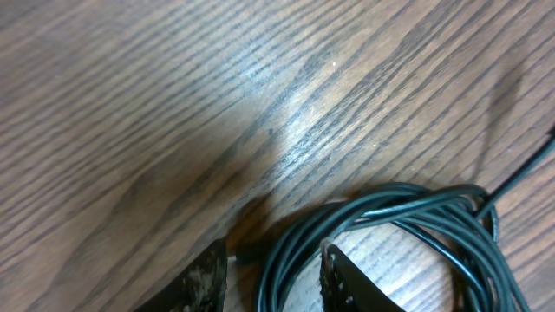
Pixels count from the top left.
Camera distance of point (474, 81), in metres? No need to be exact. approx. 0.15 m
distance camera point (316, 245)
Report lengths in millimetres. approx. 133 mm
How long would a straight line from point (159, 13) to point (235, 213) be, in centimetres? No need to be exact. approx. 10 cm
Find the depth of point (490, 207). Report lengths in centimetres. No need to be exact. approx. 15 cm
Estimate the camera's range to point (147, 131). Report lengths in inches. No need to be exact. approx. 5 in
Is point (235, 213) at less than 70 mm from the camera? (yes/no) no
